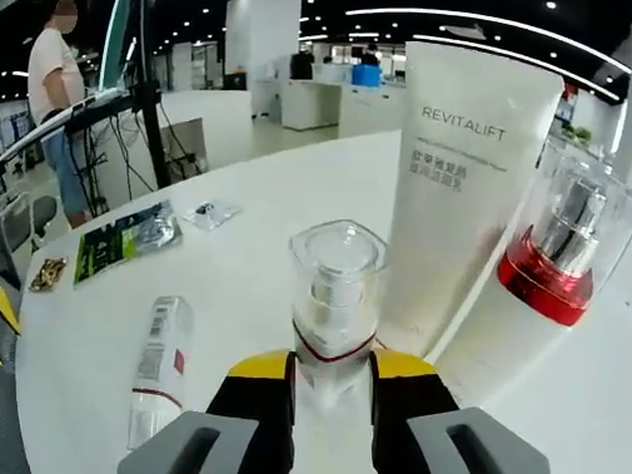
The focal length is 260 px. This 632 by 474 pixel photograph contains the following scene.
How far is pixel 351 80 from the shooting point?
2.742 m

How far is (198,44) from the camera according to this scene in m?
3.756

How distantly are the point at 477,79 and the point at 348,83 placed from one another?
318.6 cm

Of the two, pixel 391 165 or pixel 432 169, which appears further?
pixel 391 165

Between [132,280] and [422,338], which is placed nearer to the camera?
[422,338]

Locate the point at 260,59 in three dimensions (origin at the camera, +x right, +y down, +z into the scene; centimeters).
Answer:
(-92.7, -284.4, 349.7)

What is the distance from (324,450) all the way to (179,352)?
0.375 ft

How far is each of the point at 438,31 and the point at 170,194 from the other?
5938 mm

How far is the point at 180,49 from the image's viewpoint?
3655 millimetres

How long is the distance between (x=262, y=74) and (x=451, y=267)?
4535mm

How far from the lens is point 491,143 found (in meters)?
0.069

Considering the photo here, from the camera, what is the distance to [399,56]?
4.299 metres

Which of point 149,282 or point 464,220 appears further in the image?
point 149,282

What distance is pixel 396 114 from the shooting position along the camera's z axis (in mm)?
2319

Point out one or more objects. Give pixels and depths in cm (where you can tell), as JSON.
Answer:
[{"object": "clear-capped bottle", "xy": [334, 299]}, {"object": "red-based bottle", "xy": [565, 249]}, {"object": "white tube", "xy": [461, 193], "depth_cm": 8.2}]

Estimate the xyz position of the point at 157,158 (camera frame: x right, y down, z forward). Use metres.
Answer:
(-0.398, -0.194, 0.553)

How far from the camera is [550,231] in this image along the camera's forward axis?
59mm

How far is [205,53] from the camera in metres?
3.922
